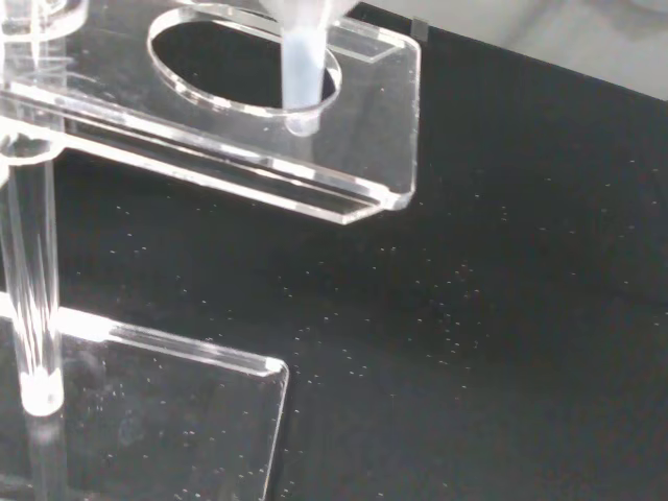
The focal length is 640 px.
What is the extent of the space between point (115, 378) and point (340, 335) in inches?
4.58

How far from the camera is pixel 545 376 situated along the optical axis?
365 millimetres

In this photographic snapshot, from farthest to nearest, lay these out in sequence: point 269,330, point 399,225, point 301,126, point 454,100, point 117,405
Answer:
1. point 454,100
2. point 399,225
3. point 269,330
4. point 117,405
5. point 301,126

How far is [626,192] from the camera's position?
21.08 inches

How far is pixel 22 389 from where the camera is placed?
0.876 ft

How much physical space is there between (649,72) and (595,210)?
65.3 centimetres

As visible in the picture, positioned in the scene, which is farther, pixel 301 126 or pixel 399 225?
pixel 399 225

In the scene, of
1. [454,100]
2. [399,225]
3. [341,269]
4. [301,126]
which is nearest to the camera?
[301,126]

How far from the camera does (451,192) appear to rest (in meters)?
0.466

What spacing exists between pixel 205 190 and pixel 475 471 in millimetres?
224

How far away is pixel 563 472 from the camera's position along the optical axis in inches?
12.71

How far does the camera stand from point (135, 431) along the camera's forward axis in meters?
0.274

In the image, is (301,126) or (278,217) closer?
(301,126)

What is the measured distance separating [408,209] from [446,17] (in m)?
0.623

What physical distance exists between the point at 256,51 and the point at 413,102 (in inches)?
16.39

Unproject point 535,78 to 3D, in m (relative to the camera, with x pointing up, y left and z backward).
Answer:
(0.173, -0.199, -0.644)

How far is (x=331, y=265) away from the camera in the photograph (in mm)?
380

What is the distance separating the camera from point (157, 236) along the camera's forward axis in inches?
14.08

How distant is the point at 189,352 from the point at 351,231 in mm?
140

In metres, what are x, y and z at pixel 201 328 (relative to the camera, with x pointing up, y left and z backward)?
(-0.039, 0.068, -0.323)

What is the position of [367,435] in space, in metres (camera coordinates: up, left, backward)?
(-0.088, -0.015, -0.306)

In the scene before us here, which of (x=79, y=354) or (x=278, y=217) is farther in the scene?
(x=278, y=217)

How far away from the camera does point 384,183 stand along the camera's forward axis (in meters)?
0.124
